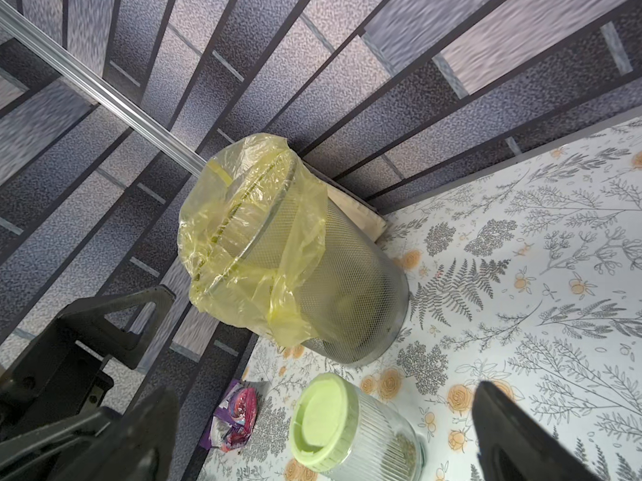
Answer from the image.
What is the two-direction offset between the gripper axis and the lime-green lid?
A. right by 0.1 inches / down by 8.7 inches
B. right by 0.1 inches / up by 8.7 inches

A

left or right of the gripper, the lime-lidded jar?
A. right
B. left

A

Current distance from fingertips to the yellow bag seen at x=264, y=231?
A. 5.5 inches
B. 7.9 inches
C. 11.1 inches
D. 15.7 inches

C

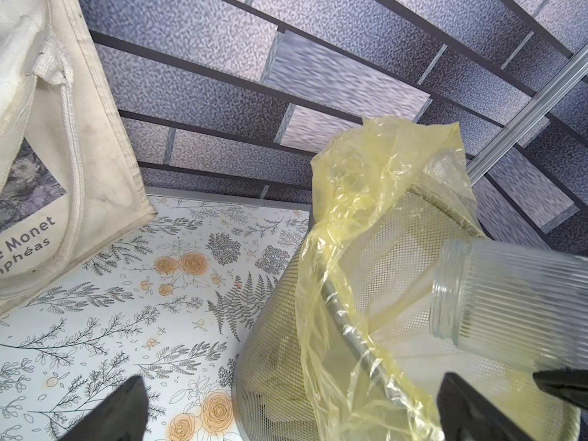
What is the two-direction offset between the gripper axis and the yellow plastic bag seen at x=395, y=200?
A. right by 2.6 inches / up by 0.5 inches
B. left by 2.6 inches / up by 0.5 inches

A

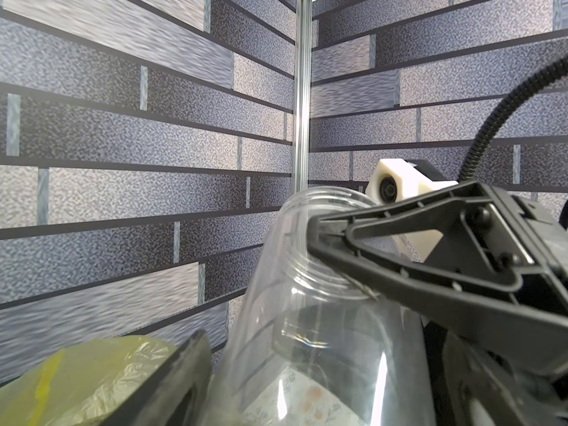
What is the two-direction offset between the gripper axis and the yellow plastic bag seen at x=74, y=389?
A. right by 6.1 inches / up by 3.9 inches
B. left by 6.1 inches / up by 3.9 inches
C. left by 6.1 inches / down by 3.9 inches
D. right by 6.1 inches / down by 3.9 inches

C

